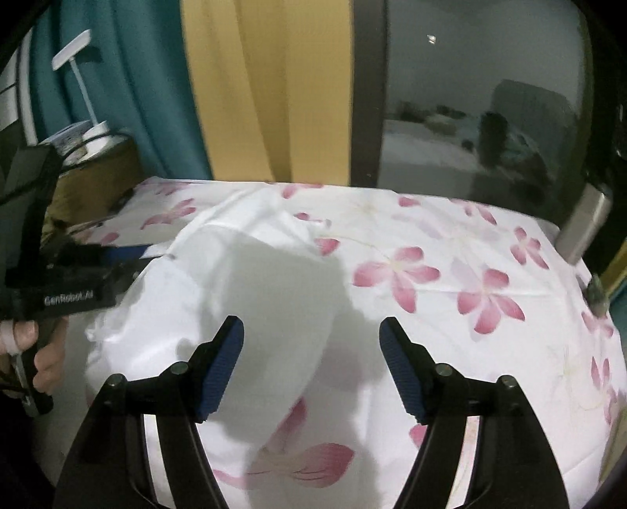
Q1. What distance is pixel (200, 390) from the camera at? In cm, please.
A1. Around 6.7 centimeters.

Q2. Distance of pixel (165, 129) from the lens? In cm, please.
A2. Its depth is about 35.2 centimeters.

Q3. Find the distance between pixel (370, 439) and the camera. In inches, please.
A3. 5.3 inches, roughly.

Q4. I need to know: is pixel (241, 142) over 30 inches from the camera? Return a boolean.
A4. False

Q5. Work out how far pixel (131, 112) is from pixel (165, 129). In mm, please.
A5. It comes to 102 millimeters.

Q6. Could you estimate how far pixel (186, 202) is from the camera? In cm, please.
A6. Somewhere near 38.6 centimeters.

